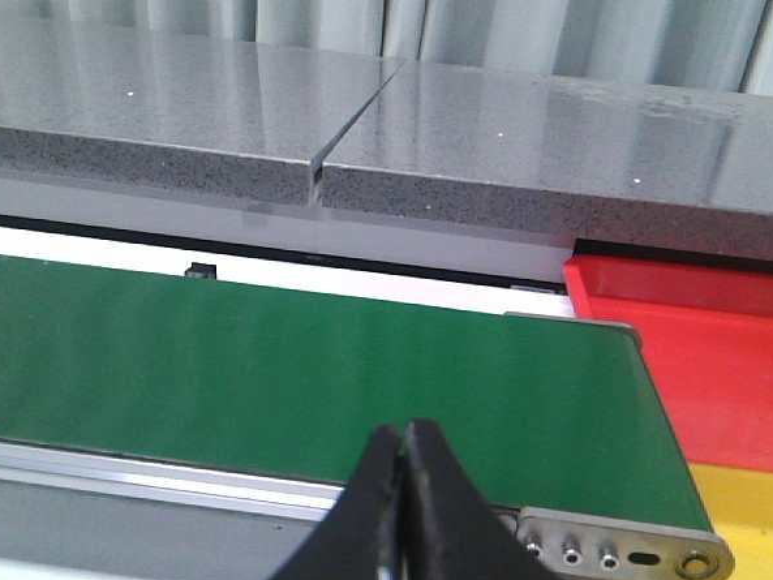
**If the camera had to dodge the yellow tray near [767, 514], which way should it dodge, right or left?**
Left.

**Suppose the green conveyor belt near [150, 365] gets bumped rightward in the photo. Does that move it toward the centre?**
Yes.

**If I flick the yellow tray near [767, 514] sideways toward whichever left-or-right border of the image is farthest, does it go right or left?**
Left.

